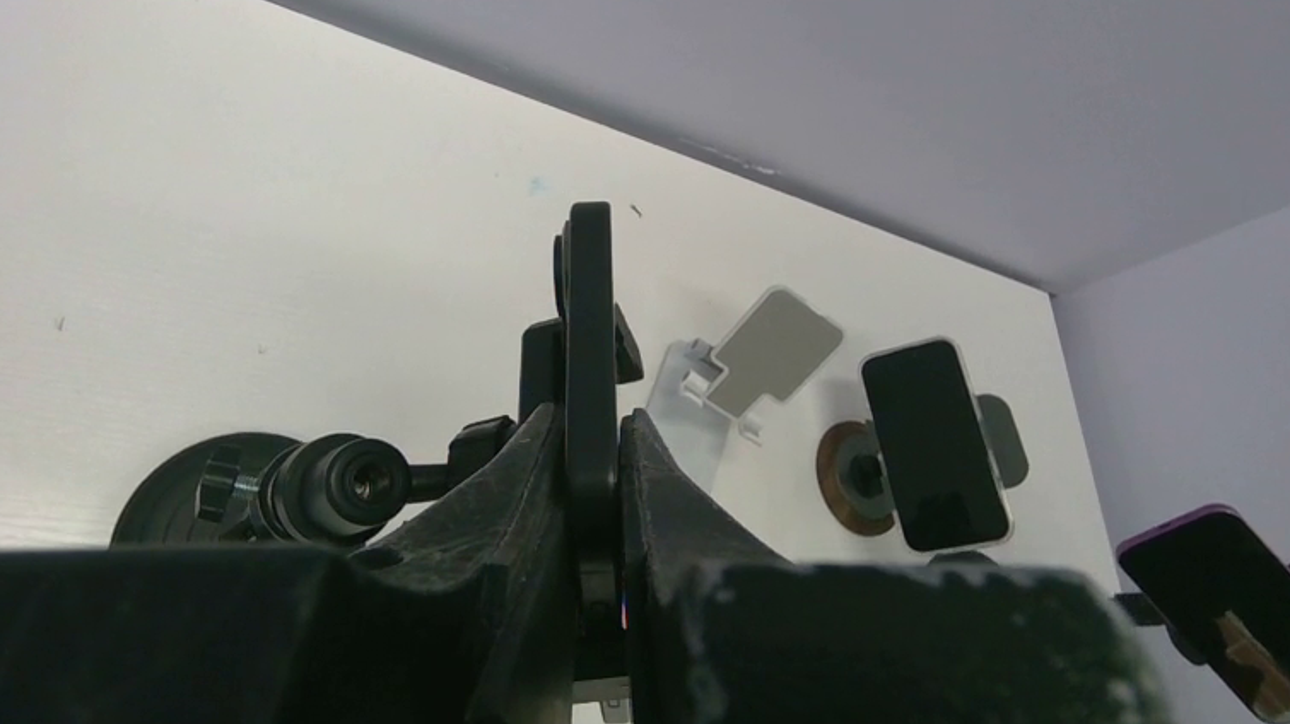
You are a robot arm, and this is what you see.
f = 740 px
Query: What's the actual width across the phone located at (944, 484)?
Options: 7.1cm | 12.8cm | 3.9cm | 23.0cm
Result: 7.1cm
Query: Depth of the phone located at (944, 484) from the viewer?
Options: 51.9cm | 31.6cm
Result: 51.9cm
